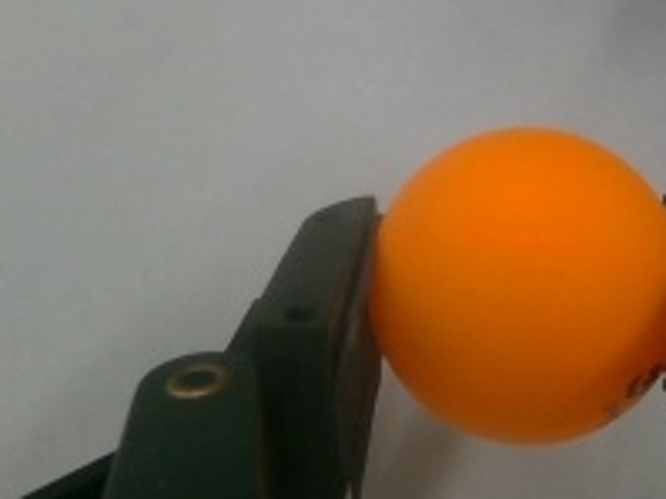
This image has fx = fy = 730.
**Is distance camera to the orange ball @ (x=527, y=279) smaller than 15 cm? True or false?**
True.

